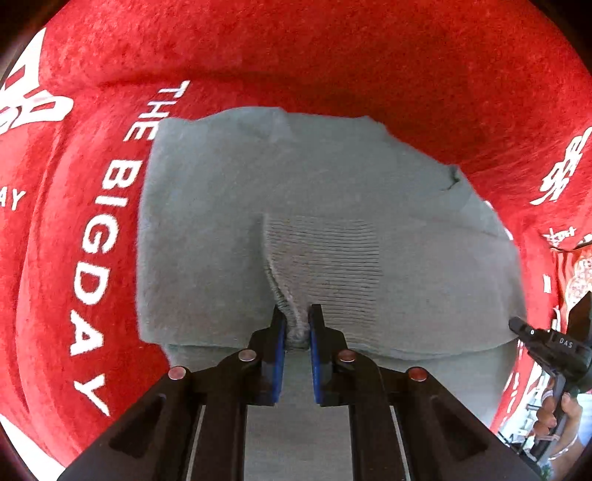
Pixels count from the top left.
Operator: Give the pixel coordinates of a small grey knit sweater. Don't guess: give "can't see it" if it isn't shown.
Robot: (229, 229)
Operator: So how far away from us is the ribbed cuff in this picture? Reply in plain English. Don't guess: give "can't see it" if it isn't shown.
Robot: Approximately 14.5 cm.
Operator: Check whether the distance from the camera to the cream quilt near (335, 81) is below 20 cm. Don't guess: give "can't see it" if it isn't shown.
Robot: can't see it
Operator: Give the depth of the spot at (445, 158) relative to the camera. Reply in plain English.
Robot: It's about 23.6 cm away.
